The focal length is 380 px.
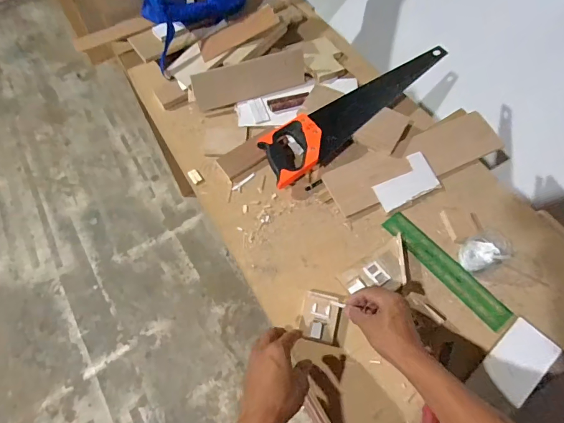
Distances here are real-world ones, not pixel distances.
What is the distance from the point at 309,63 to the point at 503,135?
643 mm

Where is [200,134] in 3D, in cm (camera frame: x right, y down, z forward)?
(-18.5, -17.5, 86.5)

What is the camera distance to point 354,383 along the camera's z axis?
612 millimetres

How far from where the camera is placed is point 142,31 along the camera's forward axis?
96.2 centimetres

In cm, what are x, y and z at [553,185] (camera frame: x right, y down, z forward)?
(78.5, -7.7, 111.2)

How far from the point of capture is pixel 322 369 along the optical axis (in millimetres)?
618

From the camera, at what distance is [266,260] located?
718mm

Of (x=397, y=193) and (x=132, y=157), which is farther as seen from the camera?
(x=132, y=157)

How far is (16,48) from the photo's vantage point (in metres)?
2.328

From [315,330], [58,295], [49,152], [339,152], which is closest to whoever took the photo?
[315,330]

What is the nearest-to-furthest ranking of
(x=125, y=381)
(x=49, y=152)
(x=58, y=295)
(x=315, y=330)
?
(x=315, y=330) < (x=125, y=381) < (x=58, y=295) < (x=49, y=152)

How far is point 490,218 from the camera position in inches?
29.81

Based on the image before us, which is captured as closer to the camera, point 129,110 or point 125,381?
point 125,381

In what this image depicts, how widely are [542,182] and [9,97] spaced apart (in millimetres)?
2532

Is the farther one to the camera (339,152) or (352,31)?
(352,31)

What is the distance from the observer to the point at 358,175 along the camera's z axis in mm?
801

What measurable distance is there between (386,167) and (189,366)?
1.065 metres

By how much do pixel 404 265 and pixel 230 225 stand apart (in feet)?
1.089

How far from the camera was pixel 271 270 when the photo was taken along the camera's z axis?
712mm

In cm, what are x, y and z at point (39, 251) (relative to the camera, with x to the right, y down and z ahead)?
(-105.6, 17.5, 167.1)

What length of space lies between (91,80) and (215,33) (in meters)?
1.650

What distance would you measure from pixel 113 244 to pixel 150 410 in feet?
2.338

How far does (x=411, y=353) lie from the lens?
48.2 centimetres
